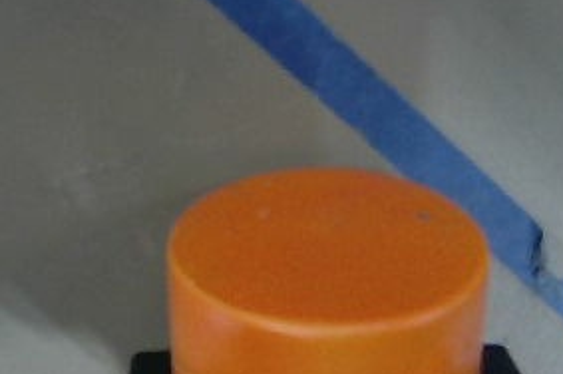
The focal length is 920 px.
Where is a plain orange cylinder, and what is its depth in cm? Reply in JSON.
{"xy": [329, 287], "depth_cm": 12.5}
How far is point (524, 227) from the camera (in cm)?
17.4
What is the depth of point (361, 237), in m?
0.137
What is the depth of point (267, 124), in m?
0.157
